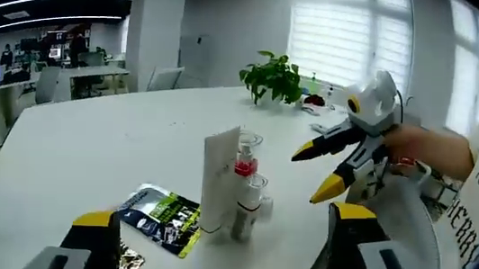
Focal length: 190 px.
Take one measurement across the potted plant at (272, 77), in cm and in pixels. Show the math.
True size ≈ 37.5 cm
Edges: (239, 77), (300, 77)
Apparent size = 300 − 239 = 61 px
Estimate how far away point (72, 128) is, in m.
0.530
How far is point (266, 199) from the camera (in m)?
0.323
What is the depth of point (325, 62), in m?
2.116
